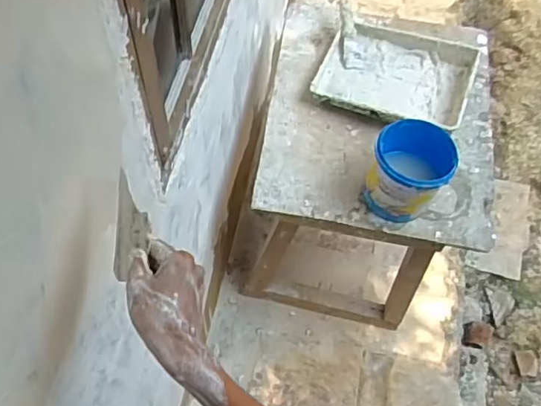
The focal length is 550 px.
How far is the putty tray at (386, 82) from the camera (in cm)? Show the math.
Endpoints: (321, 60), (469, 92)
Actual size ~ 37.2 cm
Apparent size = sqrt((469 - 321)**2 + (92 - 60)**2) = 151 px
Depth = focal length * actual size / apparent size = 550 * 37.2 / 151 = 135.5 cm
